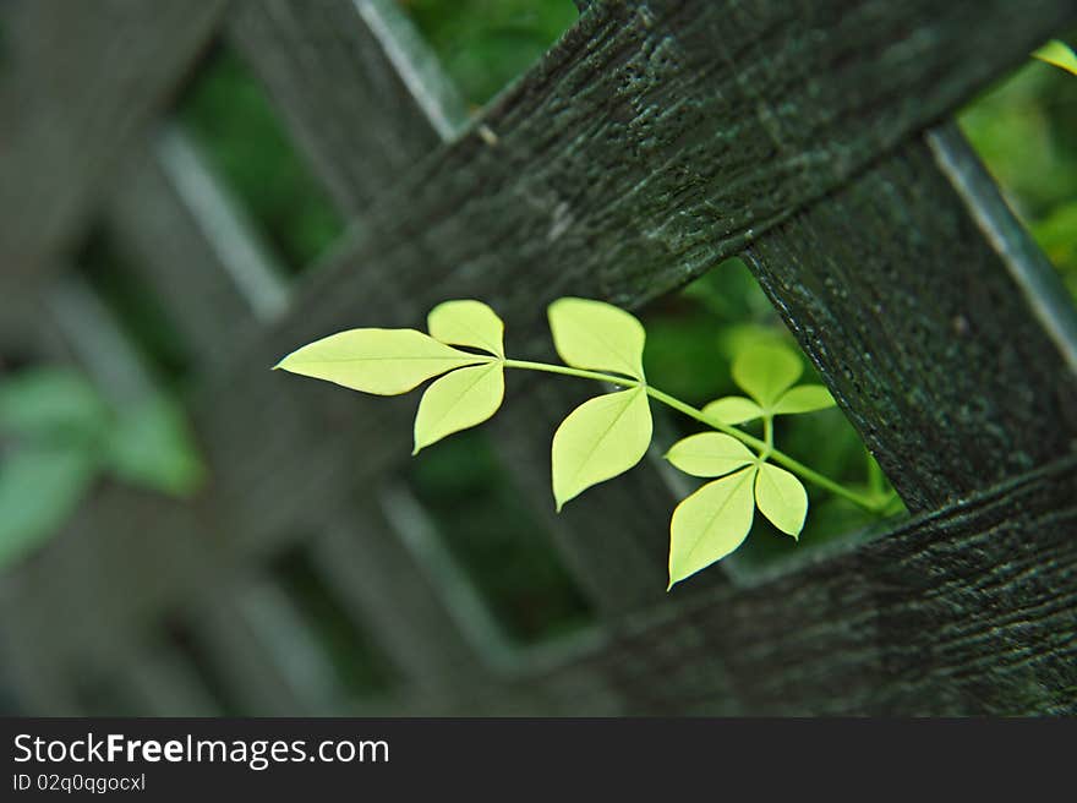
I want to know how far the leaf stem located at 710,422 is from the camera. A rough figure will do. Reply in plain English.

In camera coordinates, the leaf stem located at 710,422 has a depth of 0.20 meters.

From where this photo was taken, how far away is pixel 641,202? A rough figure will do. Reply in plain English.

In camera coordinates, pixel 641,202 has a depth of 0.21 meters.

Find the depth of the diagonal fence board located at 176,257. A rough figure will do. Reply in plain English.

The diagonal fence board located at 176,257 has a depth from the camera of 0.34 meters.

Distance of the weathered wooden slat located at 395,601 from the lens? A rough figure will do. Reply in plain English.

Seen from the camera, the weathered wooden slat located at 395,601 lies at a depth of 0.35 meters.

Distance from camera to the yellow-green leaflet located at 378,359: does it exceed 0.3 meters? Write 1 for yes and 0 for no.

0

how far is it the yellow-green leaflet located at 378,359 to pixel 1061,15
A rough figure will do. Reply in plain English.

distance from the yellow-green leaflet located at 378,359 to pixel 1061,15 is roughly 0.10 meters

